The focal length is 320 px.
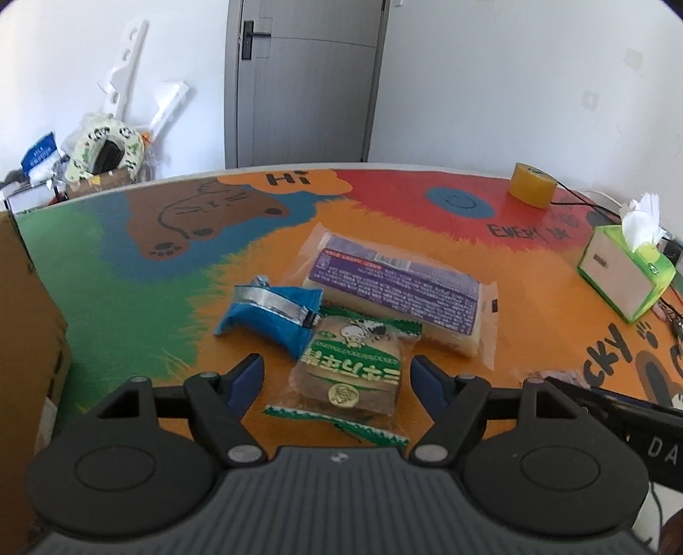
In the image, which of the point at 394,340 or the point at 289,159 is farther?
the point at 289,159

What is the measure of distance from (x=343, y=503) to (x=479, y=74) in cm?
126.0

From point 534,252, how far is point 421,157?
1184mm

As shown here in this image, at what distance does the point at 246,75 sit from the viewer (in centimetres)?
134.3

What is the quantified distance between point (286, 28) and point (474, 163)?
118.8 cm

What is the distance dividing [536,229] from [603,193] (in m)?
0.492

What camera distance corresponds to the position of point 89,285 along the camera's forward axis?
0.194 m

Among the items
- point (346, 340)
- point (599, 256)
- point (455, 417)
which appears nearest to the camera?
point (455, 417)

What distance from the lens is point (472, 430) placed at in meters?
0.070

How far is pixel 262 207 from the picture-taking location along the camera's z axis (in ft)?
0.998

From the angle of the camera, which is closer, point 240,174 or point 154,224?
point 154,224

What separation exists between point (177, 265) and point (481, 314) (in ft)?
0.718

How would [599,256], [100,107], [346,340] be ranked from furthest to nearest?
1. [100,107]
2. [599,256]
3. [346,340]

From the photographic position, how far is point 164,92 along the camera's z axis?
1.198 meters

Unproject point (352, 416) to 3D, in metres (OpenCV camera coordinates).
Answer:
(0.006, 0.057, 0.131)

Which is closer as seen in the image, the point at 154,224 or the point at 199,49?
the point at 154,224

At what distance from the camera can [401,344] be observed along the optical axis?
6.44 inches

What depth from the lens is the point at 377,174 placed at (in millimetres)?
410

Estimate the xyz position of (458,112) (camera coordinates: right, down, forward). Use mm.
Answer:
(467, -674, 1042)

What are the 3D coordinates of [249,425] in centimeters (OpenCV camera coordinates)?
(-4.2, 6.6, 13.7)

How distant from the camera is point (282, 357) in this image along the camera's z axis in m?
0.170

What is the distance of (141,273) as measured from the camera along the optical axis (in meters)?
0.212

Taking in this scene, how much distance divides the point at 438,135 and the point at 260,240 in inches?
47.69
